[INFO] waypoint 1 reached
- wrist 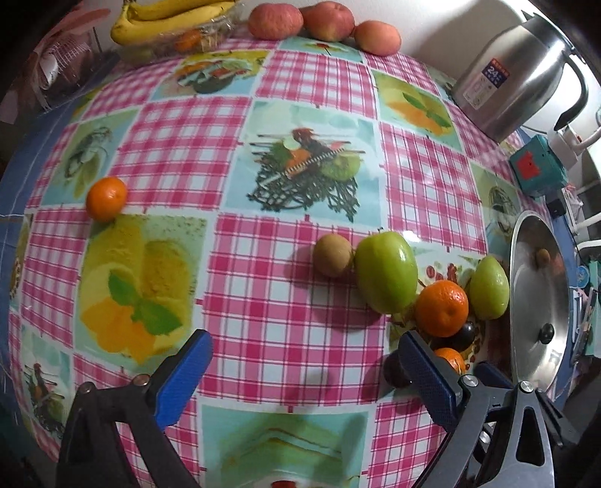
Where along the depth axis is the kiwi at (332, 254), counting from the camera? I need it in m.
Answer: 0.132 metres
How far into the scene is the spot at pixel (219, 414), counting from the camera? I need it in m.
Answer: 0.120 metres
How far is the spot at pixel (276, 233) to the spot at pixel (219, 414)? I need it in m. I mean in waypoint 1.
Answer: 0.128 metres
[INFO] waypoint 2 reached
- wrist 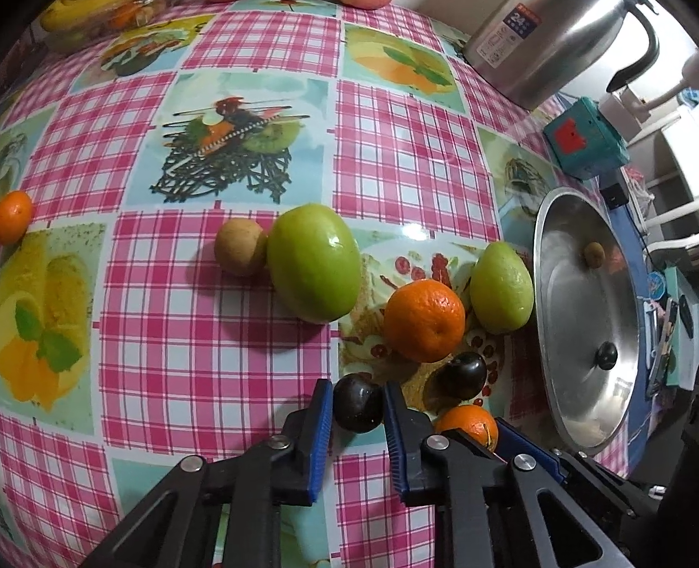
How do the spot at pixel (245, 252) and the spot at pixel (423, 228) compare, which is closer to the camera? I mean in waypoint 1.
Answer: The spot at pixel (245, 252)
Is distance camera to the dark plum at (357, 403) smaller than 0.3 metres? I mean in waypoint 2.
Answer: Yes
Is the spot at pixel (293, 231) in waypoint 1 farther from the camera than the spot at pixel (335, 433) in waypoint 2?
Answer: Yes
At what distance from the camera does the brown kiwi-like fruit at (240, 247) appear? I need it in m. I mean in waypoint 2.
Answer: 0.114 metres
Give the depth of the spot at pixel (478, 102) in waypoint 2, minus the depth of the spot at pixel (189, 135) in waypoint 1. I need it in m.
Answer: 0.069 metres
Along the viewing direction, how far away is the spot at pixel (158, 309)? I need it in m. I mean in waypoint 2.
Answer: 0.117 metres
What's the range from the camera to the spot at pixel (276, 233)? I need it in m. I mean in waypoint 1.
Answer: 0.152 metres
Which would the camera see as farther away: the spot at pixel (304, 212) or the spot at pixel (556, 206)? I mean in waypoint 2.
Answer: The spot at pixel (556, 206)
